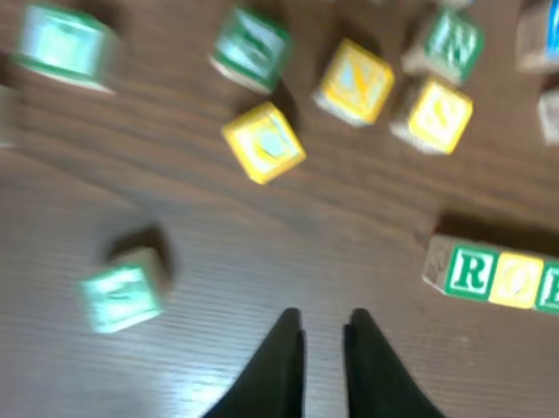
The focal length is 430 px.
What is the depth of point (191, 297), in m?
0.247
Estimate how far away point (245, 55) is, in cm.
21.4
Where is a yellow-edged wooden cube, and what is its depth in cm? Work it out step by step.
Position in the image: (433, 117)
Opposite edges: (406, 101), (460, 133)
Span in pixels = √((460 - 406)² + (133 - 101)²) = 63 px
Real span ≈ 3.5 cm
Depth = focal length × real span / span in pixels = 430 × 3.5 / 63 = 23.9 cm
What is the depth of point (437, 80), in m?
0.252
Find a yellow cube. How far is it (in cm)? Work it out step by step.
Position in the image: (258, 134)
Opposite edges: (247, 114), (281, 173)
Span in pixels = √((281 - 247)² + (173 - 114)²) = 68 px
Real span ≈ 3.5 cm
Depth = focal length × real span / span in pixels = 430 × 3.5 / 68 = 22.1 cm
